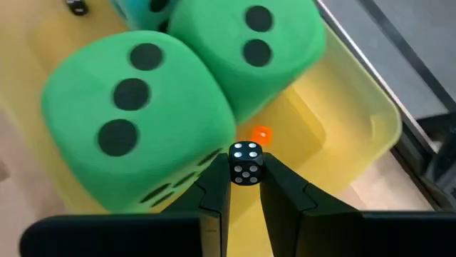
1. If the photo were rotated a quarter turn clockwise, would the yellow tray at [370, 122] end up nearer the bottom or top?
Bottom.
2. To centre the yellow tray at [370, 122] in the frame, would a right or left pan of the camera help?
Right.
